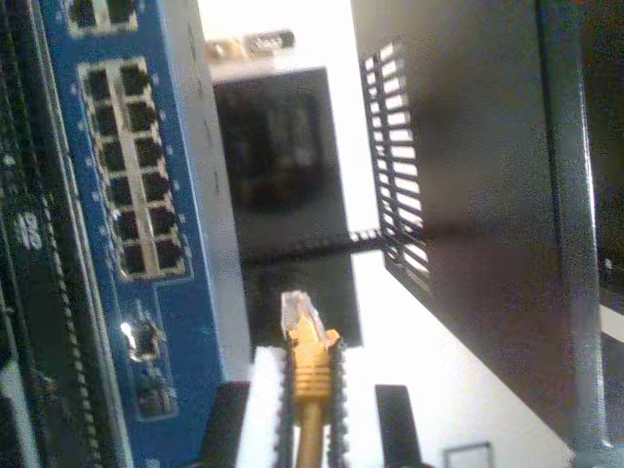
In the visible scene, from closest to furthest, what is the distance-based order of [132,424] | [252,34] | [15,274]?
[15,274], [132,424], [252,34]

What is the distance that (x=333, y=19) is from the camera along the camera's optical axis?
2.039m

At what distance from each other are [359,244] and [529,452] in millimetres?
3840

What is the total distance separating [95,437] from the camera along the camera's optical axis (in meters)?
0.239

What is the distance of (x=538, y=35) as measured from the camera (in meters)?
0.267

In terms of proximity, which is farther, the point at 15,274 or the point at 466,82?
the point at 466,82

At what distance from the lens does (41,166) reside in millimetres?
222

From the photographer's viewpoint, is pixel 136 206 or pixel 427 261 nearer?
pixel 136 206

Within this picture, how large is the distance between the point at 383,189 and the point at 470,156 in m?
0.270

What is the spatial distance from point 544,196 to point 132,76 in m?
0.188

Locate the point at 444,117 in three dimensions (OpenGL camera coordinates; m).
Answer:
(0.083, 0.076, -0.394)

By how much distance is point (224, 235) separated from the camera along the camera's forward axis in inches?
13.72

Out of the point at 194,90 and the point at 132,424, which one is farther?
the point at 194,90

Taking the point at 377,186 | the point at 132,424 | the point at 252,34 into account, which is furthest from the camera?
the point at 252,34

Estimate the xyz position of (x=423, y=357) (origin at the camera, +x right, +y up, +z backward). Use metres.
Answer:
(0.653, -0.784, -3.725)

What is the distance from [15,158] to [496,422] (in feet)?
13.841

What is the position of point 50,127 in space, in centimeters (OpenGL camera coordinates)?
(-9.9, 3.9, -22.1)

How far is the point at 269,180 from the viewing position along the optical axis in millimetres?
1671

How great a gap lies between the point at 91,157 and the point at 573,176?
8.11 inches

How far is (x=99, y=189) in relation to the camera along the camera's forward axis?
235 mm

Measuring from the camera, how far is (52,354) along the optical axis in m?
0.231

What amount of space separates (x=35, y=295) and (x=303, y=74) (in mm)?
1593

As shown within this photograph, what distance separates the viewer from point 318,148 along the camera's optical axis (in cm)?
168.2
